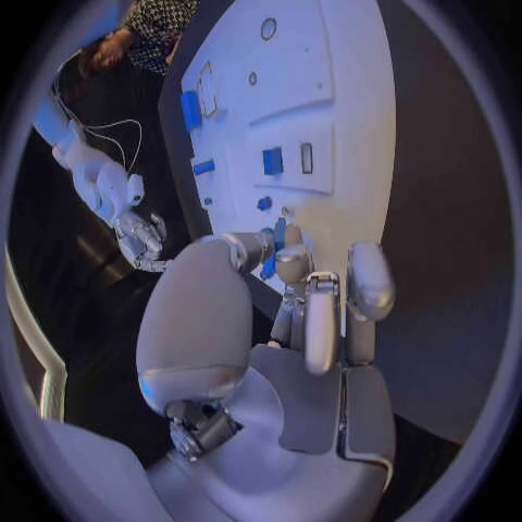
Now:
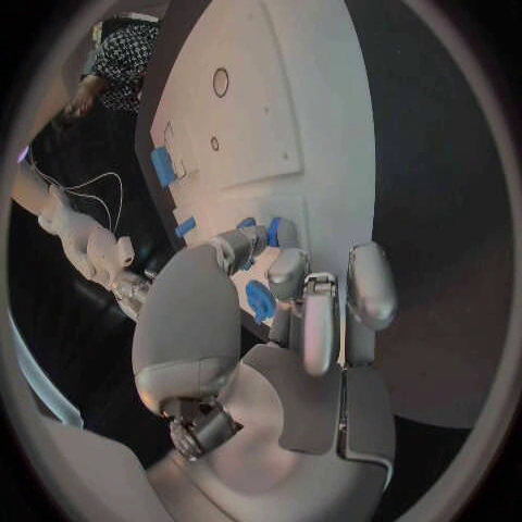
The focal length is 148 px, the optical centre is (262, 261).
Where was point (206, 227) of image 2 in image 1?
[224, 169]
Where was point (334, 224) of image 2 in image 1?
[359, 152]
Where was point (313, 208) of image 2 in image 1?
[341, 136]
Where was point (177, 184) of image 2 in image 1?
[202, 125]
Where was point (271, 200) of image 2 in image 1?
[300, 129]
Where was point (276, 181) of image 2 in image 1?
[308, 111]
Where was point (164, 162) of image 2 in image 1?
[193, 105]
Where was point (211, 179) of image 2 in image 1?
[240, 116]
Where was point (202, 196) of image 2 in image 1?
[227, 135]
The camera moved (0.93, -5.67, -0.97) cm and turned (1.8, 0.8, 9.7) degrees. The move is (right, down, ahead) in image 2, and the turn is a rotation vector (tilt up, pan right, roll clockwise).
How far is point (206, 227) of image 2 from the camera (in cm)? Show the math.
In image 1: (224, 169)
Lens distortion: too large to triangulate
Depth ~ 23.7 cm
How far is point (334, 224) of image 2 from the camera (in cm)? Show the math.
In image 1: (359, 152)
Lens distortion: too large to triangulate
Depth ~ 10.4 cm
